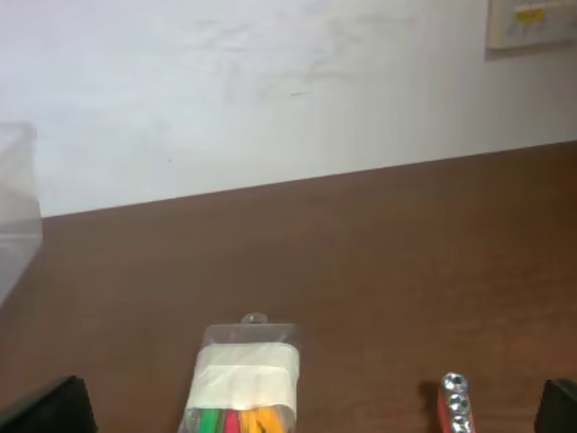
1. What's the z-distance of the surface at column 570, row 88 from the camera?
62.1 centimeters, roughly.
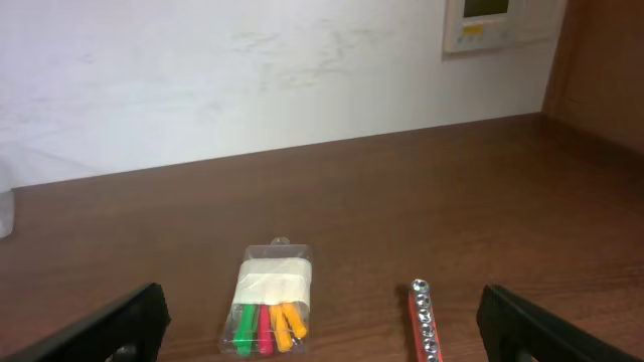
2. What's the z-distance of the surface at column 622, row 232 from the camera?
35.6 centimeters, roughly.
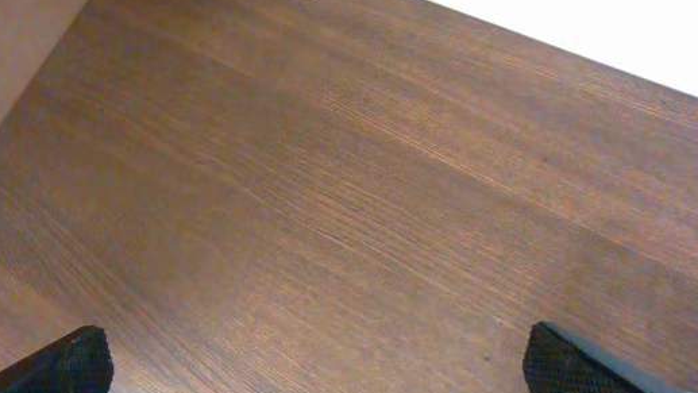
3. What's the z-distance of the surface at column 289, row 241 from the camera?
38.7 centimeters, roughly.
